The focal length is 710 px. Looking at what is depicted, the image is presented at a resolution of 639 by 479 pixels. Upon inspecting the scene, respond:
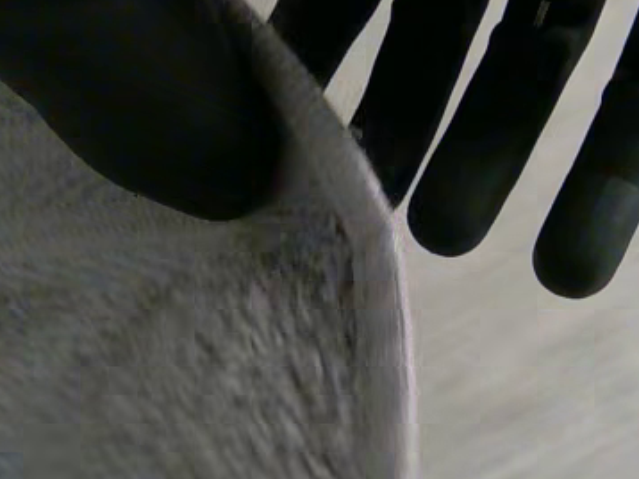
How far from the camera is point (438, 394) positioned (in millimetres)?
632

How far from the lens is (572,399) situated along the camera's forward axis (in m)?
0.66

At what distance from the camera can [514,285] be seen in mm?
640

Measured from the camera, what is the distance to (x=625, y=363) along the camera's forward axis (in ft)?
2.21

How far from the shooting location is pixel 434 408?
24.89 inches

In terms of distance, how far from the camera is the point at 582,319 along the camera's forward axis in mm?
659

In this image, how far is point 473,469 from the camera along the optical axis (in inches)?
25.43

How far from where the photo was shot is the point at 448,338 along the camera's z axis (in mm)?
630
